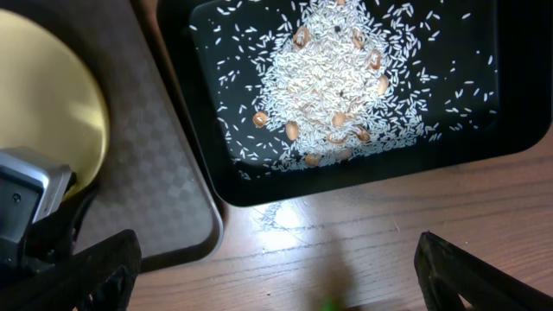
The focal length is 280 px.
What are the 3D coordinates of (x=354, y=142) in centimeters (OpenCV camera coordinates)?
(7.6, -1.0, 26.2)

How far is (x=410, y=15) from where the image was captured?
0.744ft

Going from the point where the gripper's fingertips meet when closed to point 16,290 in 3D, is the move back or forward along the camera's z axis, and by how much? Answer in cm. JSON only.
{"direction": "back", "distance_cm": 3.3}

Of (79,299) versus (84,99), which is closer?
(79,299)

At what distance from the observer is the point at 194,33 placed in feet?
0.81

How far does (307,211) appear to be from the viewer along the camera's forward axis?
29.4 centimetres

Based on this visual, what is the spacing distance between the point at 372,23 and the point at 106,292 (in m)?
0.25

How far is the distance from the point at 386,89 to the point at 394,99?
12 millimetres

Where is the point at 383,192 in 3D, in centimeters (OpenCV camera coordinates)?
(11.0, 3.8, 28.1)

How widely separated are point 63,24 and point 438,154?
35.7 cm

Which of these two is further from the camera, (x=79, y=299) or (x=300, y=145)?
(x=300, y=145)

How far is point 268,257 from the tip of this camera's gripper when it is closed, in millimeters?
236

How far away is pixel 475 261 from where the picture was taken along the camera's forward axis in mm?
73

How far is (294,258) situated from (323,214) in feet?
0.21

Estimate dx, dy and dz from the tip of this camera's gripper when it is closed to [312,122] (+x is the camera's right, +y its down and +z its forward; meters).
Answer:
(0.036, -0.064, 0.164)

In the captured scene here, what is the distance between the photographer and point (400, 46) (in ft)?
0.77

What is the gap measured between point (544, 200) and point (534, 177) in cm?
2.9

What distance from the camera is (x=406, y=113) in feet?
0.82

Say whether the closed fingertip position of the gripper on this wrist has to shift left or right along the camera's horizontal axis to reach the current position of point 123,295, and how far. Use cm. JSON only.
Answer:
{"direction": "left", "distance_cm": 4.6}

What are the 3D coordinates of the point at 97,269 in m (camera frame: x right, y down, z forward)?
(-0.046, 0.030, 0.073)

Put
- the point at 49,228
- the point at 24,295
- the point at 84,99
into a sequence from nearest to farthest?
the point at 24,295 → the point at 49,228 → the point at 84,99

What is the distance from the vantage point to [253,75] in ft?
0.82

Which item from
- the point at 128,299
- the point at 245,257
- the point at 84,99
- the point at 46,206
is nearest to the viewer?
the point at 128,299

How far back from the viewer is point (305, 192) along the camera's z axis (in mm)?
255

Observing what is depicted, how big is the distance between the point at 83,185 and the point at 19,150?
10.7cm

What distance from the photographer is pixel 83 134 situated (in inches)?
11.14

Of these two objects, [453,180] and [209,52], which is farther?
[453,180]
